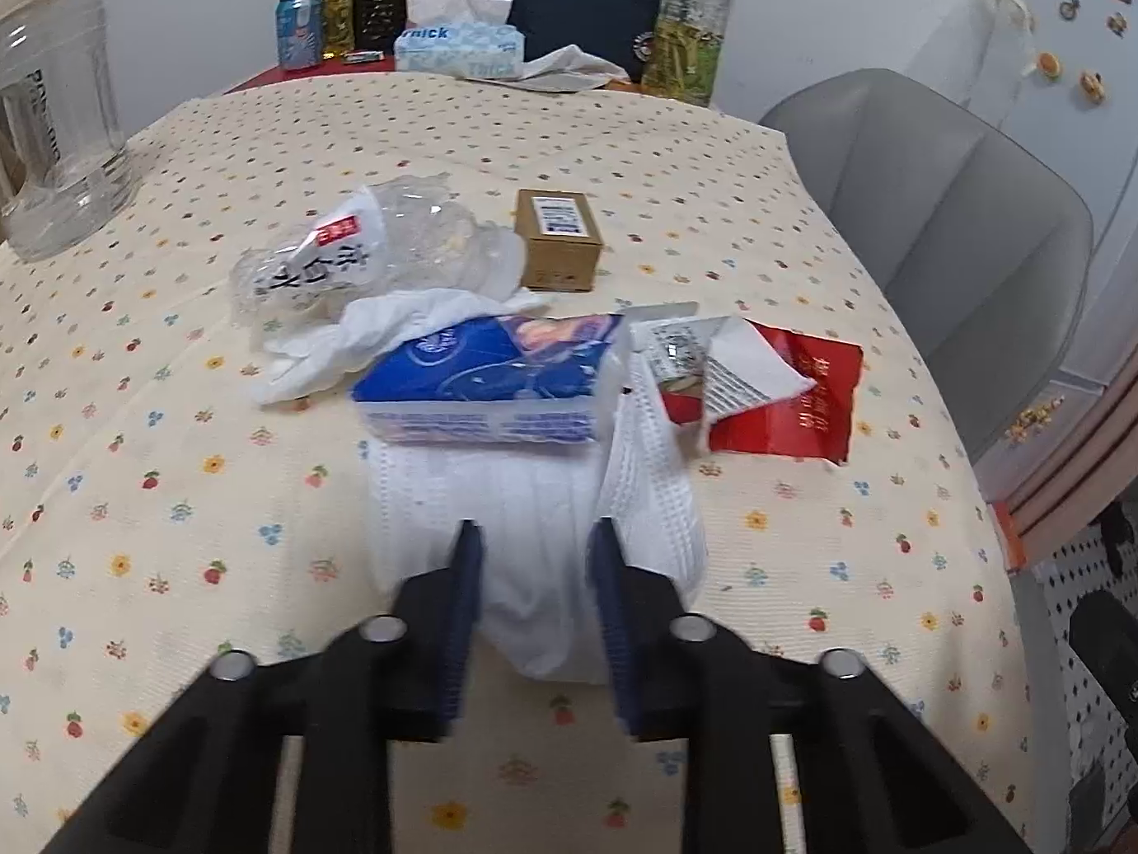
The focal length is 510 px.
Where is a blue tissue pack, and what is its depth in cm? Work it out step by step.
Pixel: (494, 376)
Edge pixels: (361, 379), (624, 379)
Apparent span = 624 − 361 = 263 px
Physical span ≈ 7.4 cm
Depth = focal length × physical span / apparent span = 510 × 7.4 / 263 = 14.3 cm
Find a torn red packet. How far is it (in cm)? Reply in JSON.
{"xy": [811, 424], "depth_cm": 15.9}
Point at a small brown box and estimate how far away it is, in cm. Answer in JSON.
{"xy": [559, 227], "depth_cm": 19.6}
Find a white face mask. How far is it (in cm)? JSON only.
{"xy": [536, 503], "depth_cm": 12.5}
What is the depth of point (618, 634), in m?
0.081
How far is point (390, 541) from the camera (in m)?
0.125
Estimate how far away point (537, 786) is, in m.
0.094
